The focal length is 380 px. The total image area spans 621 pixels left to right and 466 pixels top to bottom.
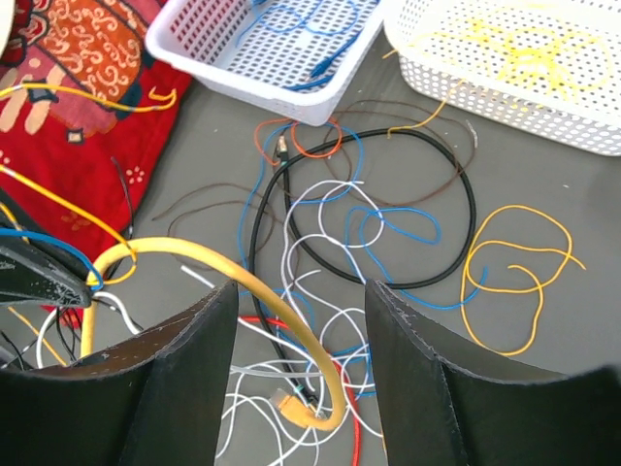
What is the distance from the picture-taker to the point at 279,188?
0.485 m

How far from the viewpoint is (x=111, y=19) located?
0.445 metres

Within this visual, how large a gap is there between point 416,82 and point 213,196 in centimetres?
29.4

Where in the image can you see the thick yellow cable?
(244, 281)

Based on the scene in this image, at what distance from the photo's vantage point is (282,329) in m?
0.425

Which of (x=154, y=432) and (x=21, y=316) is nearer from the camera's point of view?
(x=154, y=432)

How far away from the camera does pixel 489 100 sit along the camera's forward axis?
422 millimetres

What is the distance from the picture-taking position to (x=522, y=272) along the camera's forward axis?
16.01 inches

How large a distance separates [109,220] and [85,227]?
0.028m

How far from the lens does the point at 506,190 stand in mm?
438

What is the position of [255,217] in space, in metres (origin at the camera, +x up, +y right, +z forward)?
(0.023, -0.068, 0.475)

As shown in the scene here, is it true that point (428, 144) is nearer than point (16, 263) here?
No

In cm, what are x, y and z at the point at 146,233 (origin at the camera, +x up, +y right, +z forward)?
(0.4, -21.5, 49.5)

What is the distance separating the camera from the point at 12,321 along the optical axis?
48.2cm

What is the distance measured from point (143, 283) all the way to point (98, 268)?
315 millimetres

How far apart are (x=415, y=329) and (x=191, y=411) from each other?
57mm

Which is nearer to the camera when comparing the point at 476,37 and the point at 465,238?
the point at 465,238

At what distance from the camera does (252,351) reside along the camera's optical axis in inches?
16.66
